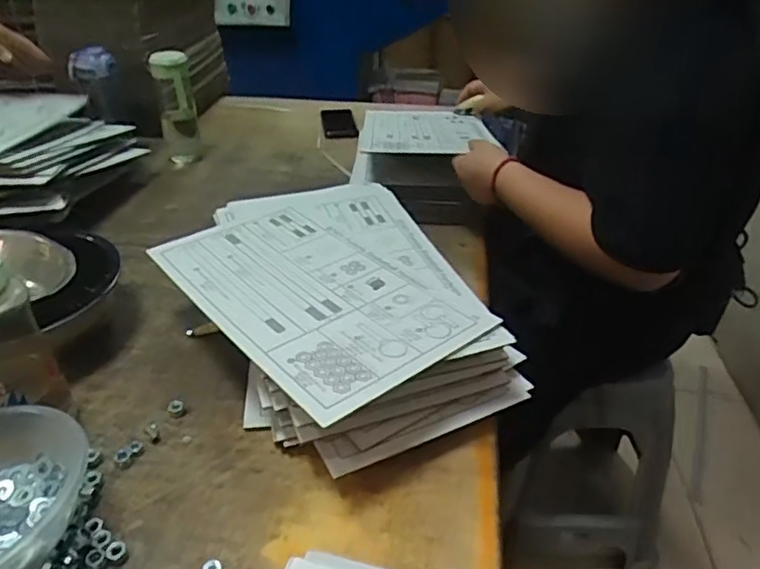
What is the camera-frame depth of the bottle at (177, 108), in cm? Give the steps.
Opposite edges: (165, 50), (187, 164)
Actual span parallel to the image plane ≈ 22.7 cm
Span in pixels = sqrt((187 - 165)^2 + (164 - 50)^2) = 116 px
Focal length ≈ 600 px
Depth = focal length * actual span / span in pixels = 600 * 22.7 / 116 = 117.4 cm
